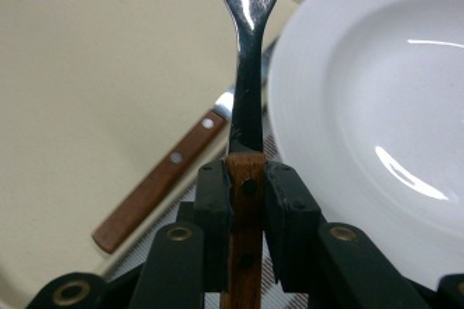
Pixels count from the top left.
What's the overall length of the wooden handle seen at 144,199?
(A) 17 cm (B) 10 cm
B
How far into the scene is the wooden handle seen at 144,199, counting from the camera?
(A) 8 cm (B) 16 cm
B
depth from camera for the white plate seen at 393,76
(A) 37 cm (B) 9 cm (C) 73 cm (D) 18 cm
D
